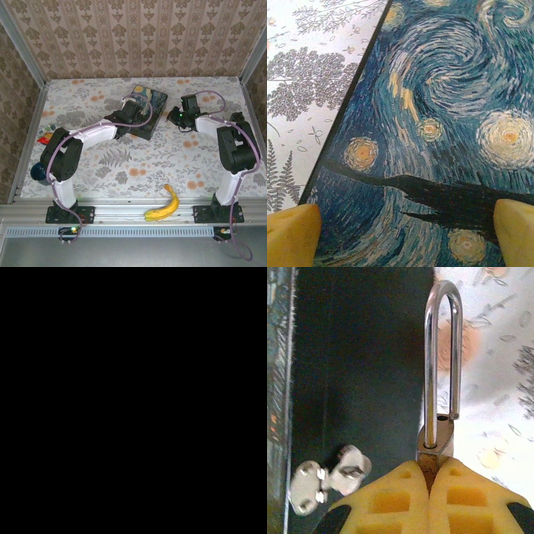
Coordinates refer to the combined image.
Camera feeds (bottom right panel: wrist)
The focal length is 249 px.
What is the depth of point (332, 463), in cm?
10.4
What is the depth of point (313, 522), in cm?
10.1
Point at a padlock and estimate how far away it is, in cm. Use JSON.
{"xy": [434, 442], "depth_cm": 9.1}
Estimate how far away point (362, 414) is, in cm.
11.7
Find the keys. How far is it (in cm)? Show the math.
Pixel: (327, 479)
Opposite edges: (288, 497), (367, 457)
Apparent span = sqrt((367 - 288)^2 + (497 - 457)^2) = 89 px
Physical span: about 3.5 cm
Distance = focal length * physical span / apparent span = 249 * 3.5 / 89 = 9.8 cm
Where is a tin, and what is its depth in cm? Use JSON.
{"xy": [360, 356], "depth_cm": 11.2}
